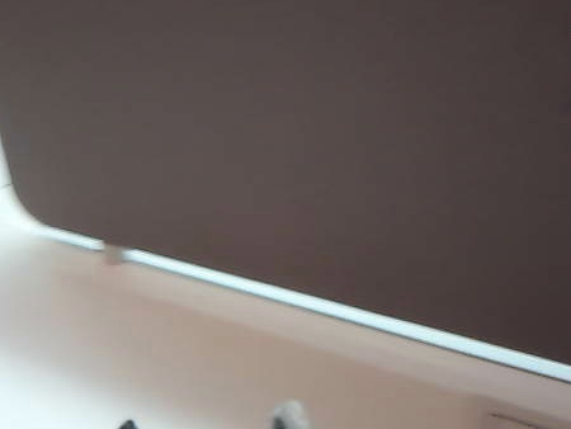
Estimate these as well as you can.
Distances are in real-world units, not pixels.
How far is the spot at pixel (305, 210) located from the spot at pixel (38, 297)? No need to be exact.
Roughly 23 cm.

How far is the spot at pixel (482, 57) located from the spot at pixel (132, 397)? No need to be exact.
Roughly 29 cm.

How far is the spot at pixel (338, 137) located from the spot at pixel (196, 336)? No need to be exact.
Roughly 18 cm.

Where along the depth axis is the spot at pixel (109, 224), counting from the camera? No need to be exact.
The camera is 47 cm from the spot at pixel (109, 224).

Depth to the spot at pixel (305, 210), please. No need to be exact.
It's roughly 39 cm from the lens.

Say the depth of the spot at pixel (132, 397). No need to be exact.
It's about 37 cm away.

